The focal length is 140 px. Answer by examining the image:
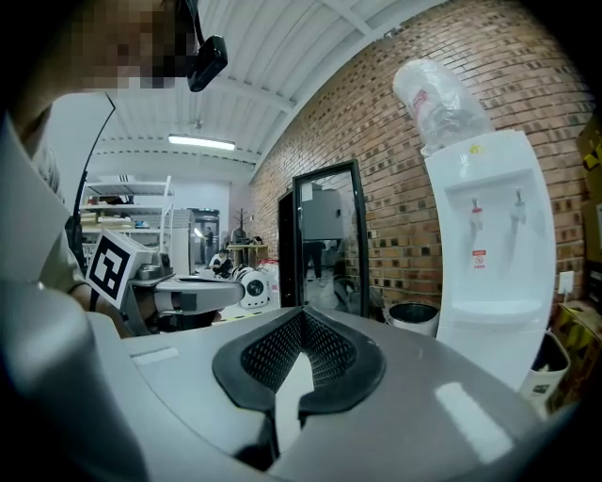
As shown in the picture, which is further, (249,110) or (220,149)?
(220,149)

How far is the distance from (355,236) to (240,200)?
3.69 meters

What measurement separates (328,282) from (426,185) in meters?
0.72

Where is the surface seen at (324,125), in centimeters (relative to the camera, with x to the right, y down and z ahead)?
(20.7, -112.1, 120.5)

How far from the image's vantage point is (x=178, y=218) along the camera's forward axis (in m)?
2.98

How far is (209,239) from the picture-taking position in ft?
11.06

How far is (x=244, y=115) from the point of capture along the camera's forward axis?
1928 mm

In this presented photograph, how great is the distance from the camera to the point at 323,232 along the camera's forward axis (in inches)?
28.58

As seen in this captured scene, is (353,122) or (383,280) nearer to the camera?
(383,280)

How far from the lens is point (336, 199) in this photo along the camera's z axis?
69.8cm

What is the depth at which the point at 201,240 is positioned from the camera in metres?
3.29

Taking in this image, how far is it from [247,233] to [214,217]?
1067 millimetres

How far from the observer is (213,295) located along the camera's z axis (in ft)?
0.46

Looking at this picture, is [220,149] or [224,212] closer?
[220,149]

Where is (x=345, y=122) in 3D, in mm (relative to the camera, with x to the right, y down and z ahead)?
(358, -969, 986)

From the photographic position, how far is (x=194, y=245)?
3218mm

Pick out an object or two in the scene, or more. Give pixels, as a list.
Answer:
- bottle (438, 99)

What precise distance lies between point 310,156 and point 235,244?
68.49 inches
